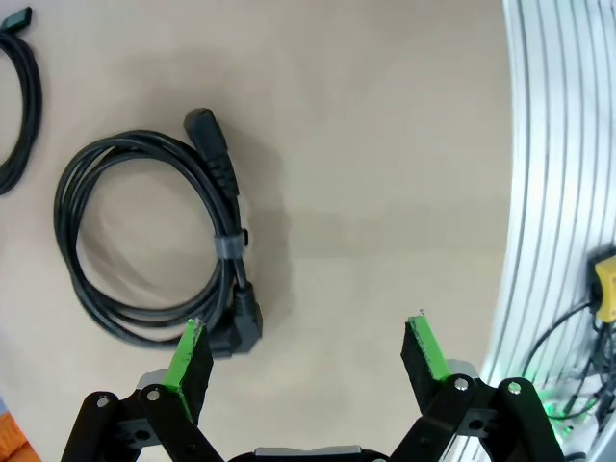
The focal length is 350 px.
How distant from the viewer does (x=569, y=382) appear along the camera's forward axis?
434mm

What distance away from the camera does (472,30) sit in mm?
181

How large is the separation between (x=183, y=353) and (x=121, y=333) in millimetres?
138

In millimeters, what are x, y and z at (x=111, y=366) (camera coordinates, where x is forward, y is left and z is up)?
(273, 182, -120)

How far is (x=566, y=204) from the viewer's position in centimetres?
35.5

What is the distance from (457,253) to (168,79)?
227 millimetres

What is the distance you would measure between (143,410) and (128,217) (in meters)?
0.173

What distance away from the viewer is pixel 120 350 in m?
0.266

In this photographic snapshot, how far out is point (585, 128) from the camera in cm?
32.3

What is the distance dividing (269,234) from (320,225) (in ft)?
0.111

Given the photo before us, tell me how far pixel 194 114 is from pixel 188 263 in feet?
0.350

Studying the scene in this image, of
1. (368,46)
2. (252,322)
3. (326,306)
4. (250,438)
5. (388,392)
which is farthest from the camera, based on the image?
(250,438)

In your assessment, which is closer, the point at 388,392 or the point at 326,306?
the point at 326,306

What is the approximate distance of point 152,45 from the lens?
0.193m

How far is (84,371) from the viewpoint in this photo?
27.9 cm

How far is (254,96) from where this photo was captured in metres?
0.202

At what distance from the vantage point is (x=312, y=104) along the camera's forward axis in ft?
0.664

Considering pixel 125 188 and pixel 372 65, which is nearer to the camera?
pixel 372 65

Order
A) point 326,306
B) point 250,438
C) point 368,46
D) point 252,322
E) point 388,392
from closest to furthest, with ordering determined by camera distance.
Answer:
point 368,46
point 252,322
point 326,306
point 388,392
point 250,438

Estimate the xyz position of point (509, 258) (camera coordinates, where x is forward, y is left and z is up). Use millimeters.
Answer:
(380, -249, -27)

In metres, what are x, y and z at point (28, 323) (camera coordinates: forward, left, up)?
(0.269, 0.287, -0.090)

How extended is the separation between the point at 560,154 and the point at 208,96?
1.291 ft

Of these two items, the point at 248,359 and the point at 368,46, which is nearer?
the point at 368,46
